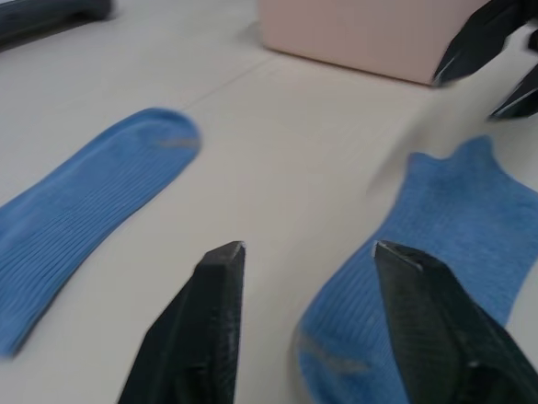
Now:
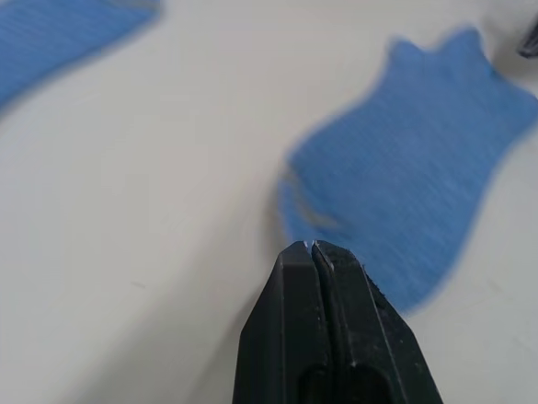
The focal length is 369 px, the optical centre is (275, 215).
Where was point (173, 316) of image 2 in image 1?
out of view
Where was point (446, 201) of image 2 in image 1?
hidden
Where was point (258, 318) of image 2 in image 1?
on the gripper
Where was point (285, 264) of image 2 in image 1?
on the gripper
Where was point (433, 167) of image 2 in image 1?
hidden
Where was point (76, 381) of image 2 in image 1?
out of view
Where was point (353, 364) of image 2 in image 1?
on the gripper
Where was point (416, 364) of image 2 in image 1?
on the gripper
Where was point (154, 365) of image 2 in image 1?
out of view
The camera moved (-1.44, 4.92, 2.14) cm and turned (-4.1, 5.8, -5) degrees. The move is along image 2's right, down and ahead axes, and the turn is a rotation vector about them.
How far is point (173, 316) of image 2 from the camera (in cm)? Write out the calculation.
In image 1: out of view, so can't triangulate
Estimated depth ≈ 12.2 cm
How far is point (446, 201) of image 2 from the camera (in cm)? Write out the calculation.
In image 1: hidden, so can't triangulate
Estimated depth ≈ 15.7 cm
